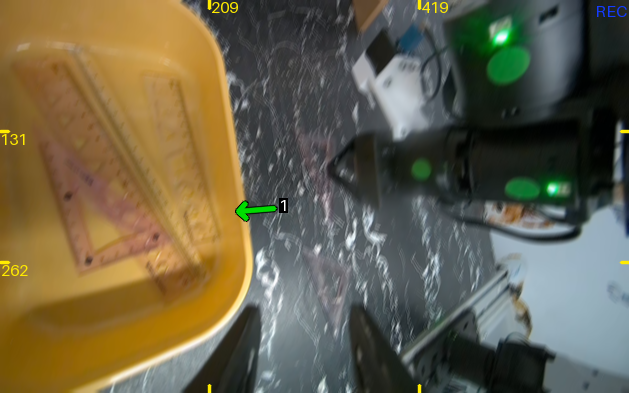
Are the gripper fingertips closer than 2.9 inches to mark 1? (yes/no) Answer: no
